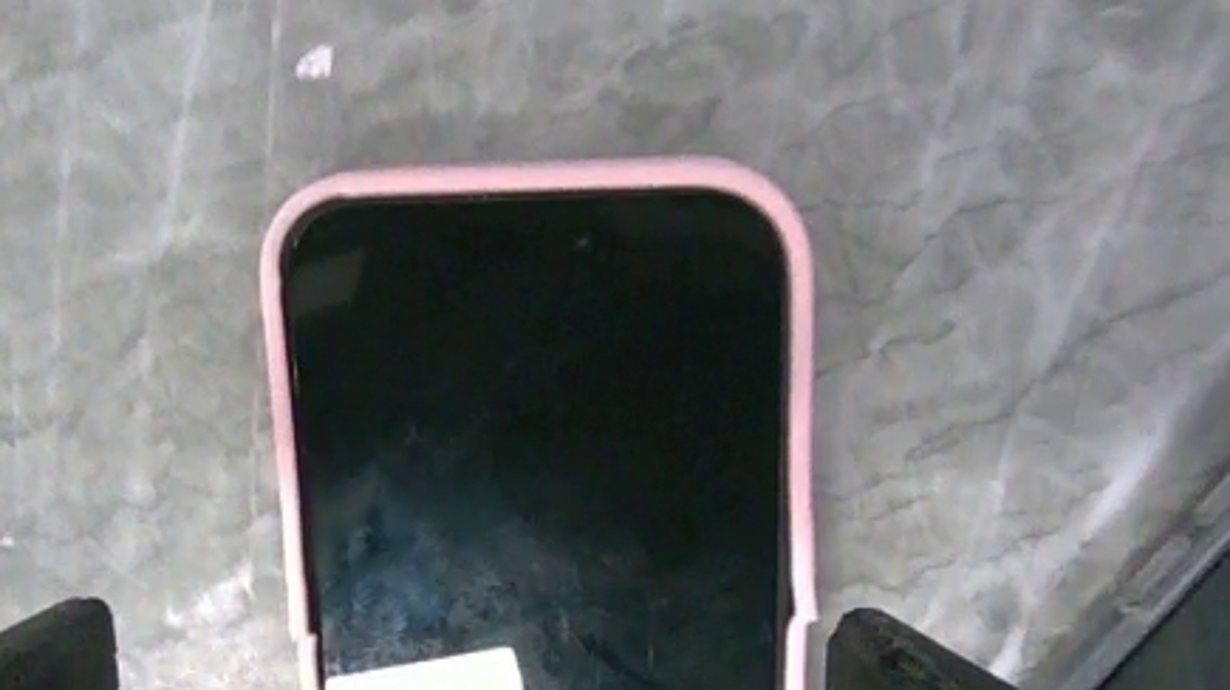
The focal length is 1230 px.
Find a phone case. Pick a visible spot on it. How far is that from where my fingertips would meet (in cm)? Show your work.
Where the fingertips would meet: pixel (469, 629), depth ~ 14.9 cm
Phone case: pixel (566, 176), depth ~ 16.5 cm
Forward = object depth - fingertip depth = 16.5 - 14.9 = 1.6 cm
Right of the fingertips ~ 1.2 cm
Down from the fingertips ~ -5.9 cm
Straight-line distance = sqrt(forward**2 + right**2 + down**2) = sqrt(1.6**2 + 1.2**2 + (-5.9)**2) = 6.2 cm
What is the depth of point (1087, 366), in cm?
17.4
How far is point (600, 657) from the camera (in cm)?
18.4
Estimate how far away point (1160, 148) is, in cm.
16.5
